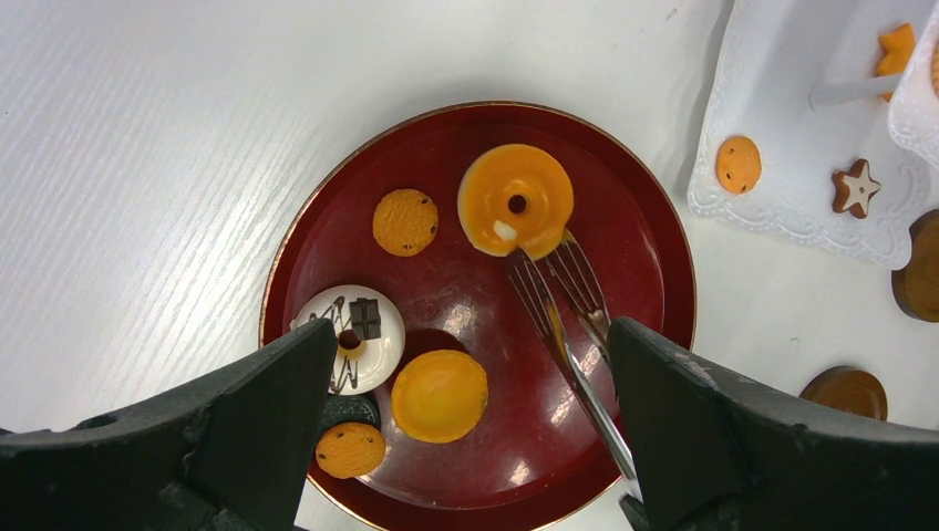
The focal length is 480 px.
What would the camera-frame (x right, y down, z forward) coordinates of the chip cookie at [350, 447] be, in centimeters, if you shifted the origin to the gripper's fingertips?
-7.8, 9.5, 15.2

